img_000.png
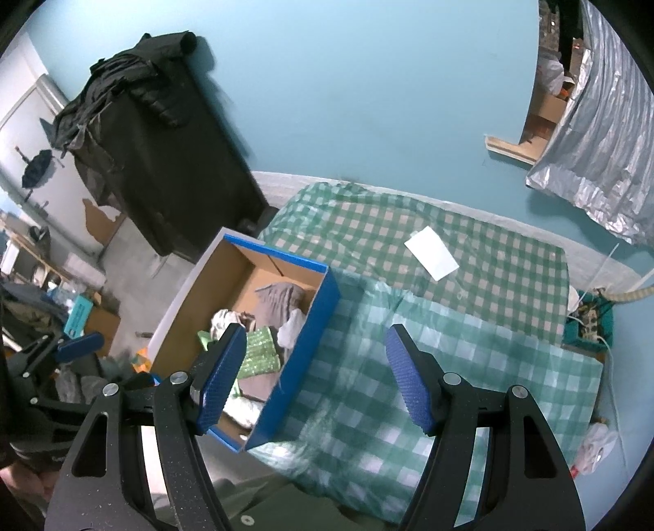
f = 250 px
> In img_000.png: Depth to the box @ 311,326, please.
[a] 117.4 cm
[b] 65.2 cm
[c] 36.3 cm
[c]
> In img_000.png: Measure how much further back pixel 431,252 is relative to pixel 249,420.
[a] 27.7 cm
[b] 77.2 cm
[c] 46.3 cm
[c]
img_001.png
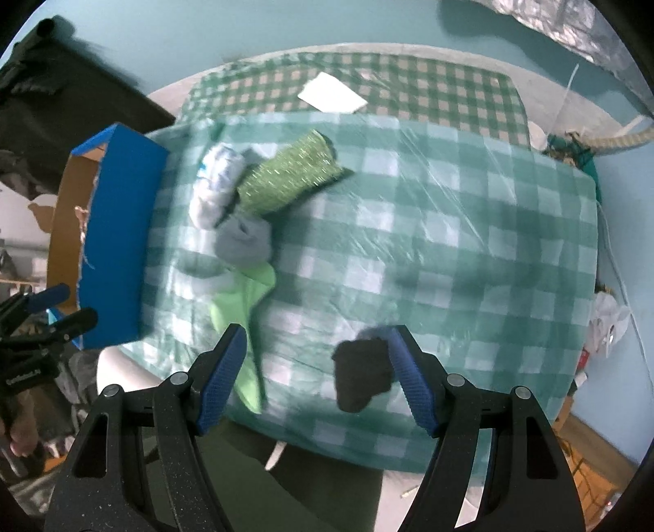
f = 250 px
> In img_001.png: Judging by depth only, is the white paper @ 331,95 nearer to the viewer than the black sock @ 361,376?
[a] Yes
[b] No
[b]
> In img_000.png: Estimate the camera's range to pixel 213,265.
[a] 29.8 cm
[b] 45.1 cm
[b]
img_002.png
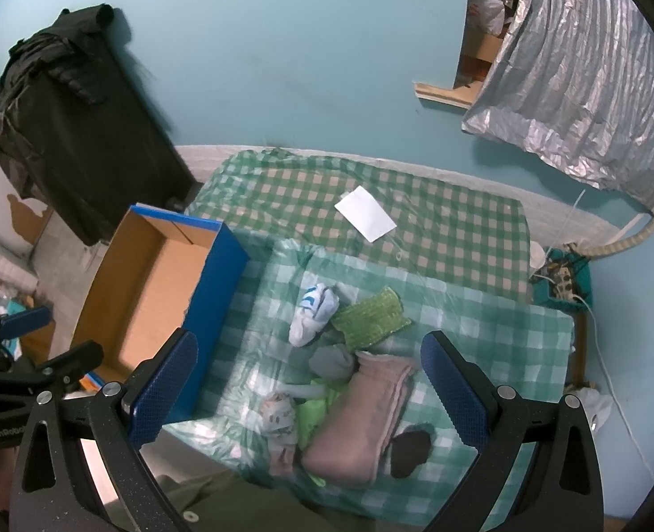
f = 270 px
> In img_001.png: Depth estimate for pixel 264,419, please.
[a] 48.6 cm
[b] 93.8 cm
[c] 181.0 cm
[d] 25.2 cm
[d]
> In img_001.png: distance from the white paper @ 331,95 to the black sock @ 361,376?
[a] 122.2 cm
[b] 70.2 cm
[b]
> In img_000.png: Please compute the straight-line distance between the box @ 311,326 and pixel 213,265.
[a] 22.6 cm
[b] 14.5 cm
[a]
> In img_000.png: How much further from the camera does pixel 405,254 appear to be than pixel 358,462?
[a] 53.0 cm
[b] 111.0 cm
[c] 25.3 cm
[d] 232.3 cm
[a]
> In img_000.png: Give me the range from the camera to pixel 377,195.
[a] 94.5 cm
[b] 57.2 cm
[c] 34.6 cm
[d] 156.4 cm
[a]
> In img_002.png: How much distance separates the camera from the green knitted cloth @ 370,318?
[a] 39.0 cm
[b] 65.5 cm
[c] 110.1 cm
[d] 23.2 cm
[a]
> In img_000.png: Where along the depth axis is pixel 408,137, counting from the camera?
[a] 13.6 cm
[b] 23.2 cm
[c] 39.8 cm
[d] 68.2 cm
[d]
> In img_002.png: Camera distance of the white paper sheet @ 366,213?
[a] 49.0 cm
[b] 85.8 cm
[b]
